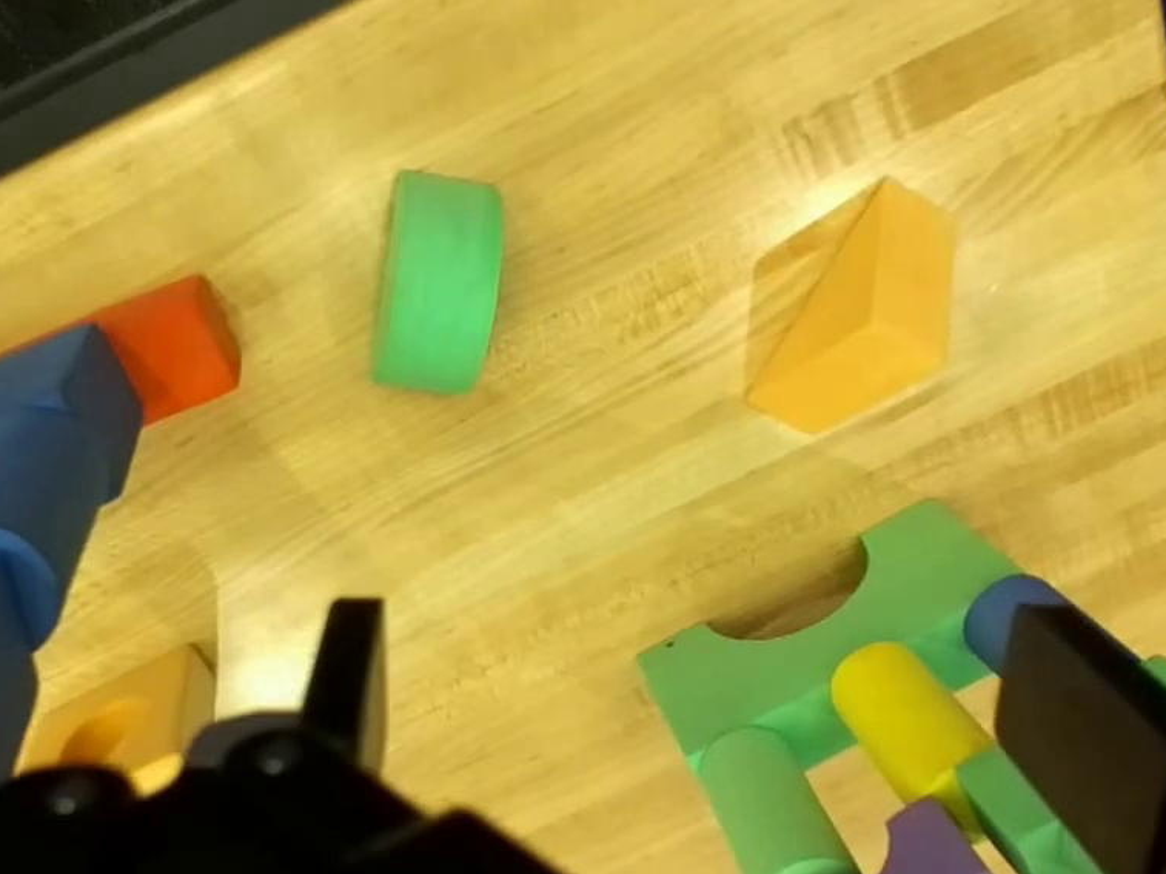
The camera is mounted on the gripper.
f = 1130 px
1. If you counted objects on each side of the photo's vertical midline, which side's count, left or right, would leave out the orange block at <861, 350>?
Left
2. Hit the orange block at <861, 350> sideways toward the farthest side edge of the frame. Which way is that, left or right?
Left
